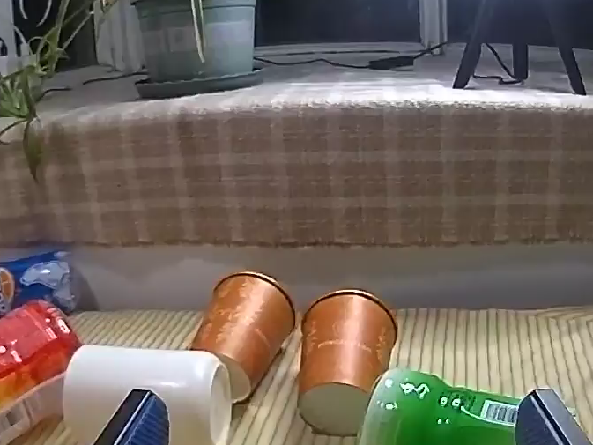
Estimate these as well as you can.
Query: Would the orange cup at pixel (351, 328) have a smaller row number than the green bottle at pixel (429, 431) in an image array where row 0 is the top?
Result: yes
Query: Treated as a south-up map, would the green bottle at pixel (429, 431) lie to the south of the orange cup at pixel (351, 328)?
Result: no
